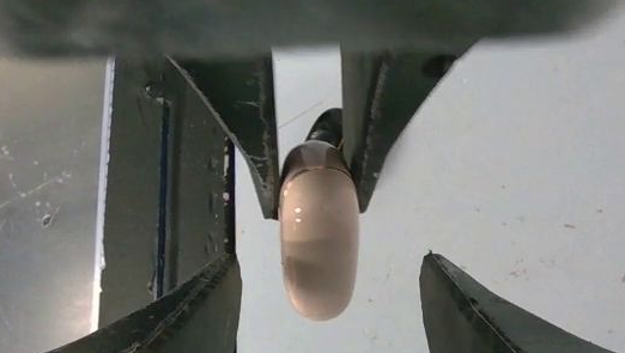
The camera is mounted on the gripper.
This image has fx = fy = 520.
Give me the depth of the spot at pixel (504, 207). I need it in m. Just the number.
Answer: 0.296
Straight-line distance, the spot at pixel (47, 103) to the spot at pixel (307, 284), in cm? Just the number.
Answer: 43.9
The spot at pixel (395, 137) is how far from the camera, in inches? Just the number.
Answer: 5.3
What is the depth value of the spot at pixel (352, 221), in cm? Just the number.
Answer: 14.5
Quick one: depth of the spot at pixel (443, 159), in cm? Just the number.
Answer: 31.9
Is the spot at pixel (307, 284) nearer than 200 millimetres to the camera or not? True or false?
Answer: true
